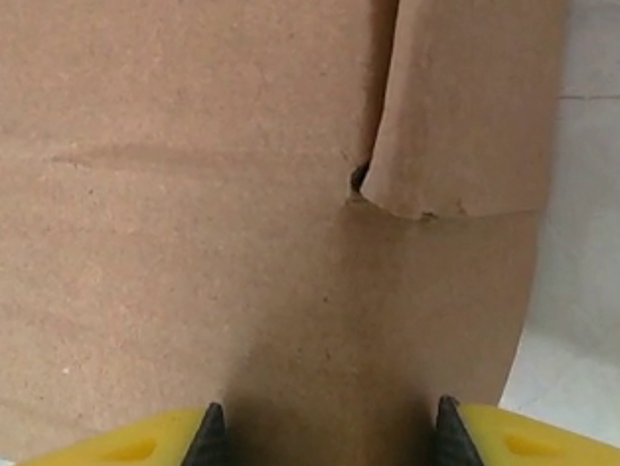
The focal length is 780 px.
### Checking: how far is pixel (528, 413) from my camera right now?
Looks like 12.3 centimetres.

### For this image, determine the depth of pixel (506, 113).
About 10.0 centimetres.

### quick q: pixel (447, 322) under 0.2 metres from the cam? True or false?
True.

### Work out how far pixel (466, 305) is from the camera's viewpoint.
Close to 10.2 centimetres.

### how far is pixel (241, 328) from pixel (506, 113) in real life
About 4.3 centimetres.

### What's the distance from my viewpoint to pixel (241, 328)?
The depth is 9.4 centimetres.

